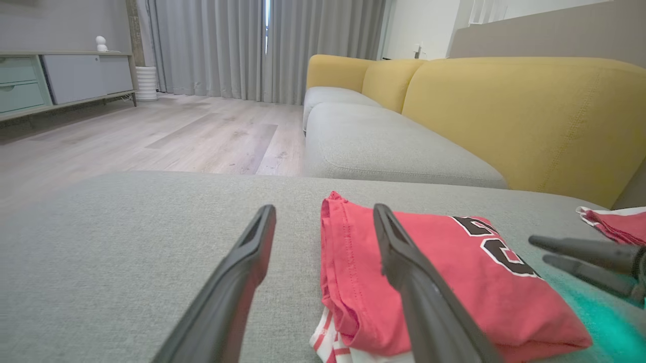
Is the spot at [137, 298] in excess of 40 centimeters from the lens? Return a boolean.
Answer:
False
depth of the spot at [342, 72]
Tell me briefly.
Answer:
Roughly 256.5 centimeters from the viewpoint.
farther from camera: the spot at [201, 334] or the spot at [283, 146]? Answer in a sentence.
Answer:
I think the spot at [283, 146].
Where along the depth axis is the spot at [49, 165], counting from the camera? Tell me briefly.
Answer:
Roughly 115.0 centimeters.
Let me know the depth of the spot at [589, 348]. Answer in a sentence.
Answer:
The depth is 18.5 centimeters.
